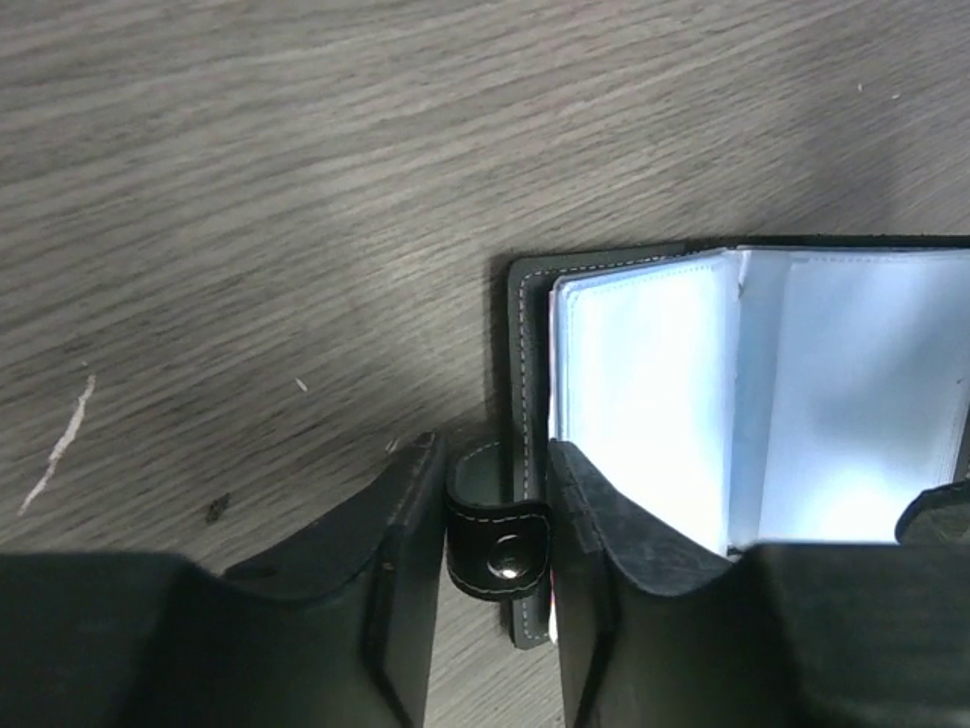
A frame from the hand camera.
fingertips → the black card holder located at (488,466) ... 0.014 m
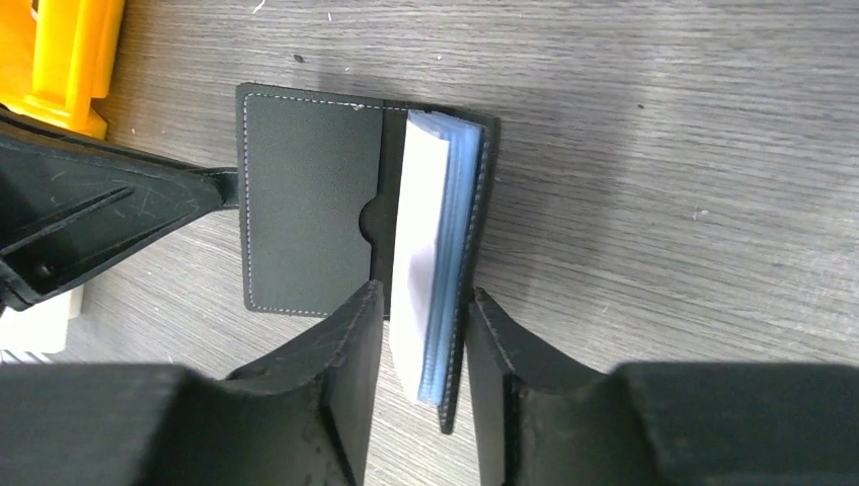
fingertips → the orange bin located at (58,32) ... 0.264 m
